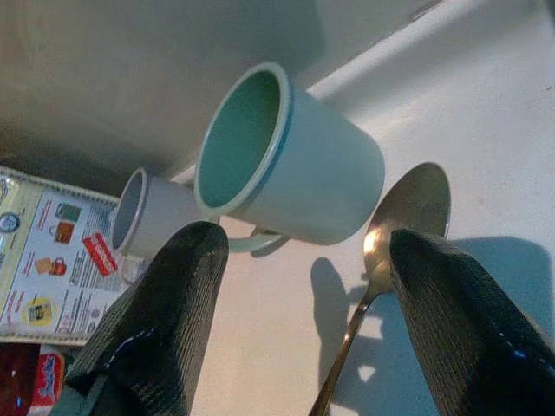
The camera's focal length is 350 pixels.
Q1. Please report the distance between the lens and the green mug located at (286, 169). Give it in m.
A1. 0.164m

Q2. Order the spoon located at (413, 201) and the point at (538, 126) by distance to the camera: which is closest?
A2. The point at (538, 126)

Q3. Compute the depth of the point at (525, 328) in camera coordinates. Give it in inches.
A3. 2.4in

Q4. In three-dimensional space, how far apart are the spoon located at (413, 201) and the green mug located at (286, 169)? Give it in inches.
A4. 2.6in

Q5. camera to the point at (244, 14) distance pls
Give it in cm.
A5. 18.5cm

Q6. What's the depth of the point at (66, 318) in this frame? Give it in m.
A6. 0.326m

